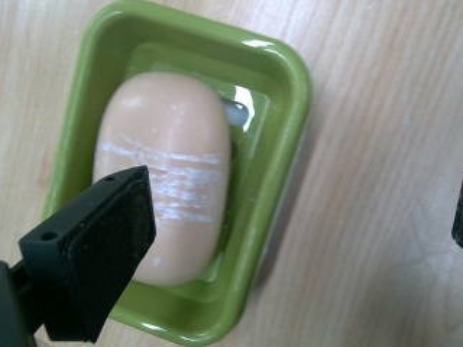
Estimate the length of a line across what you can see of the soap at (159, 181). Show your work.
Real size ≈ 8.4 cm
Edges: (145, 282), (175, 74)
Apparent size = √((175 - 145)² + (282 - 74)²) = 210 px
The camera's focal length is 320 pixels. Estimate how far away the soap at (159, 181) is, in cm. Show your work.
Depth = focal length × real size / apparent size = 320 × 8.4 / 210 = 12.8 cm
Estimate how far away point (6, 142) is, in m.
0.165
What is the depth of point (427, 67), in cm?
13.8
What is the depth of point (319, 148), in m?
0.147
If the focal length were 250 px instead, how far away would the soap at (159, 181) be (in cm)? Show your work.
Depth = focal length × real size / apparent size = 250 × 8.4 / 210 = 10.0 cm
